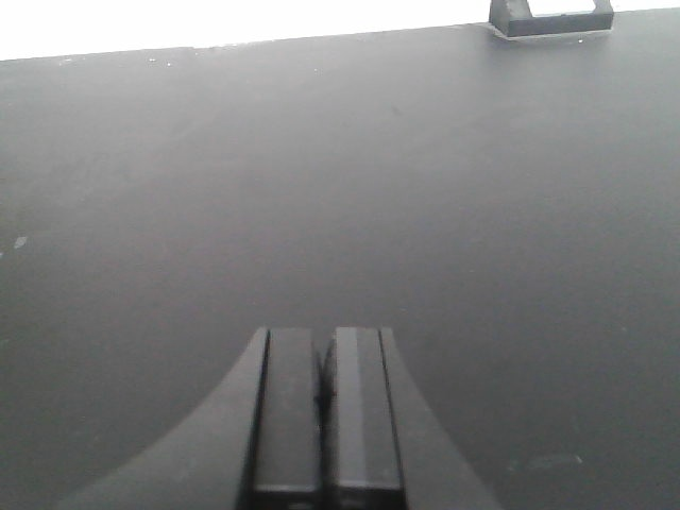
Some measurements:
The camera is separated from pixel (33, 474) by 9 in.
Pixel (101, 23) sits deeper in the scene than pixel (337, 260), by 19 in.
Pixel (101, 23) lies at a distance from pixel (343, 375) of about 35 in.
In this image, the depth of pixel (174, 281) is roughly 14 in.
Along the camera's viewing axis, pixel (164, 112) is 24 in out.
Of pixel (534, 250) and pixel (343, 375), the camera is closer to pixel (343, 375).
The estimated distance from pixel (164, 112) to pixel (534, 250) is 17 in.
